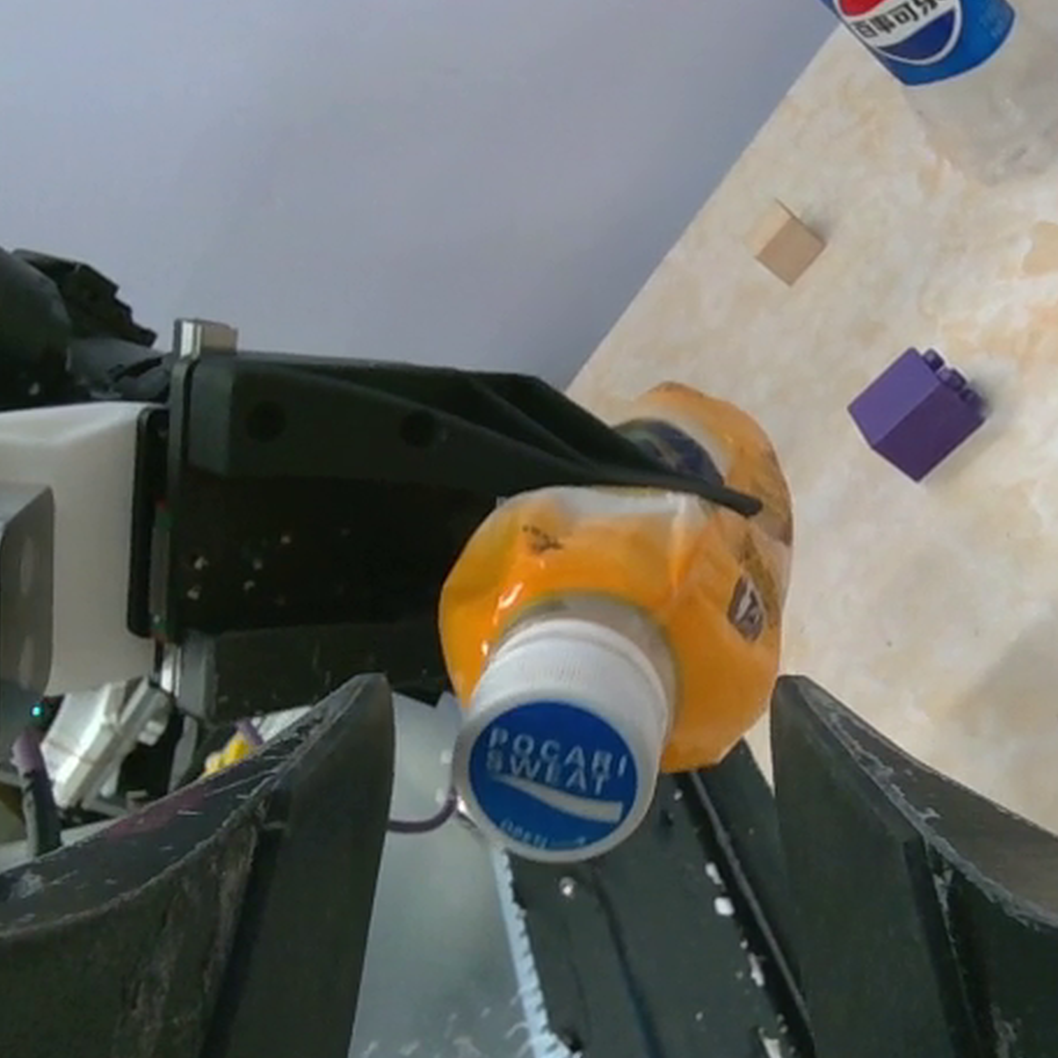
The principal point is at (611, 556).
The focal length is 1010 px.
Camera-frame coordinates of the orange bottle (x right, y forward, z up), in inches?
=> (0.0, 6.8, -0.3)
